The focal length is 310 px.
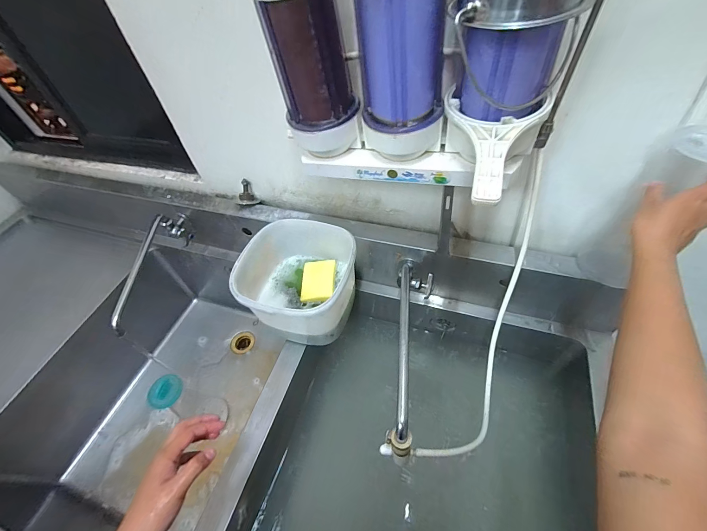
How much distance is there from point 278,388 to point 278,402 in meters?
0.03

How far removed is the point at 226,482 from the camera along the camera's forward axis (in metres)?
0.54

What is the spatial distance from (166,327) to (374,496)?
2.668 ft

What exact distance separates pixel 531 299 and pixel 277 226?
0.54 meters

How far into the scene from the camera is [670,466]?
0.23m

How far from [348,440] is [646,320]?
0.56 m

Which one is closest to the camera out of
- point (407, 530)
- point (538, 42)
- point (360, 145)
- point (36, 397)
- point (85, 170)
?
point (538, 42)

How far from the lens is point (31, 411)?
72.6cm

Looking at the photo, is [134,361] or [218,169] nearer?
[218,169]

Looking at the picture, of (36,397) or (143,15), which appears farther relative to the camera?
(36,397)

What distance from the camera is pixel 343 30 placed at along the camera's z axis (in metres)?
0.42

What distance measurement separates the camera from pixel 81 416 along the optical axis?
0.83 meters

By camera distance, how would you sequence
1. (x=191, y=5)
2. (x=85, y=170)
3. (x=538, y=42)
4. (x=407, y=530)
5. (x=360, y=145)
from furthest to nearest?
(x=85, y=170)
(x=191, y=5)
(x=407, y=530)
(x=360, y=145)
(x=538, y=42)

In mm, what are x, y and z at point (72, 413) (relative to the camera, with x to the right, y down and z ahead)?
(-722, 379, 809)

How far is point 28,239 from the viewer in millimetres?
913

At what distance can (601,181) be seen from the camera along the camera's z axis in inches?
20.53

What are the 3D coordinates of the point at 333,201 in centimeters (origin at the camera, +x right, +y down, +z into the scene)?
(-4.6, -14.6, 71.3)

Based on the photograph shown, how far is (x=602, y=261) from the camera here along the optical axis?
1.801 feet

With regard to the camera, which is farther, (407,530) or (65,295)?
(65,295)

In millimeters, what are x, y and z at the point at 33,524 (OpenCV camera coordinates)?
(-738, 596, 726)

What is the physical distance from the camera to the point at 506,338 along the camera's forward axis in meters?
0.72

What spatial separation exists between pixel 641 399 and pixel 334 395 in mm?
560

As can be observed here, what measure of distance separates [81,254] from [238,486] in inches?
33.23
